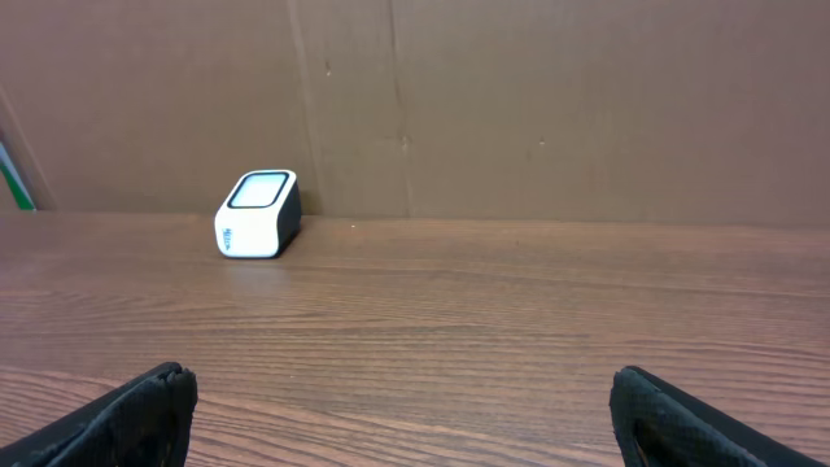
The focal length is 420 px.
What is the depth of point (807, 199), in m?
0.517
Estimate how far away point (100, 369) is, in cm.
38.9
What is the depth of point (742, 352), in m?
0.346
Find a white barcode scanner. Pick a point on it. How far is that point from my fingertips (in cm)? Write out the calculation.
Where the fingertips would meet: at (410, 386), depth: about 9.5 cm
White barcode scanner: at (257, 215), depth: about 54.9 cm
Ahead = object depth - fingertip depth = 54.9 - 9.5 = 45.4 cm
Right of the fingertips: about -20.1 cm
Down from the fingertips: about -5.5 cm
Distance = sqrt(ahead^2 + right^2 + down^2) = sqrt(45.4^2 + (-20.1)^2 + (-5.5)^2) = 50.0 cm
